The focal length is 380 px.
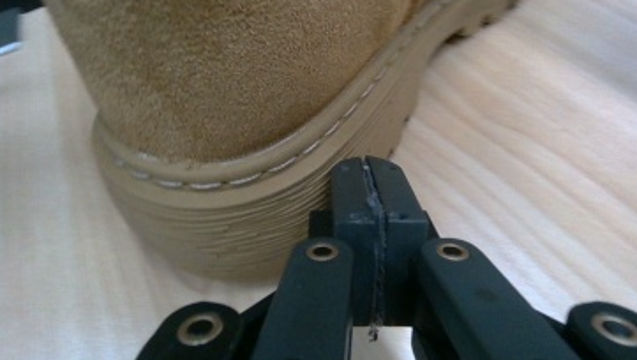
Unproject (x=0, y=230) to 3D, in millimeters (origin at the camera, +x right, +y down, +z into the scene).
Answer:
(-128, 20, 159)

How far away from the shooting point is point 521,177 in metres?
0.13

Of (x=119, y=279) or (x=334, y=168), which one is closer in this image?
(x=334, y=168)

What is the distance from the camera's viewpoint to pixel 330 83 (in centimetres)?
10.8

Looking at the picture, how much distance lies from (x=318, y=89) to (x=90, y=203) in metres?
0.11

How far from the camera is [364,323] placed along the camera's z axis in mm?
79

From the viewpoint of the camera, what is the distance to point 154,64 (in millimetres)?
80

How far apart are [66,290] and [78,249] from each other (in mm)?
15

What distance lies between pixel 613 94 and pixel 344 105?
118mm

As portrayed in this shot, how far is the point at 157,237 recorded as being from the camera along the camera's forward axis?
0.359 ft

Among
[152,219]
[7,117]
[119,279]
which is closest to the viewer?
[152,219]

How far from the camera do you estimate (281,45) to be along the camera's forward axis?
8.9 centimetres

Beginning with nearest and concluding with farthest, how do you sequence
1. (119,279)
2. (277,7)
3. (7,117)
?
(277,7), (119,279), (7,117)

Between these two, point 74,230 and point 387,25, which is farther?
point 74,230

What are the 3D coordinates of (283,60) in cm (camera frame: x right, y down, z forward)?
(-0.8, -2.9, 9.1)

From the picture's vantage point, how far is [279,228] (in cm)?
9.5

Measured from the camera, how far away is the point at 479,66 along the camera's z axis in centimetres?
16.4

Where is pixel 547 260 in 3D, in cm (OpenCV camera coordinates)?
(6.9, 2.4, 11.4)

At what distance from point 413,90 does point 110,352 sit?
13.5 centimetres

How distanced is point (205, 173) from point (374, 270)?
52 mm

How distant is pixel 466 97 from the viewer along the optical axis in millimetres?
155

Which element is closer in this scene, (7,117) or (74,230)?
(74,230)

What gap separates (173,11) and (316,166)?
0.04 m
